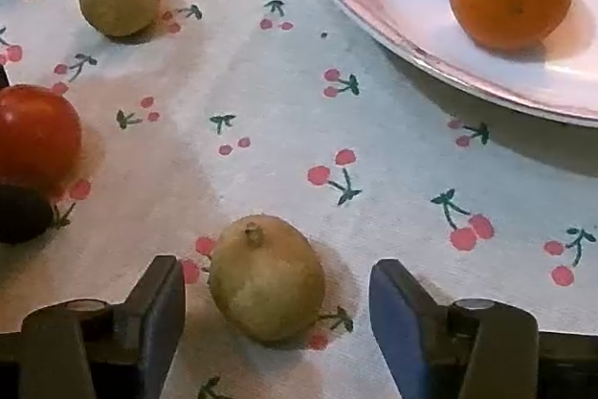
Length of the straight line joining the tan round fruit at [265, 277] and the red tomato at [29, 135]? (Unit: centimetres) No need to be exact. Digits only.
8
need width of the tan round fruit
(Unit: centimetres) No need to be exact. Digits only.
3
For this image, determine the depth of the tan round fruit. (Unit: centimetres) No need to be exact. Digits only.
13
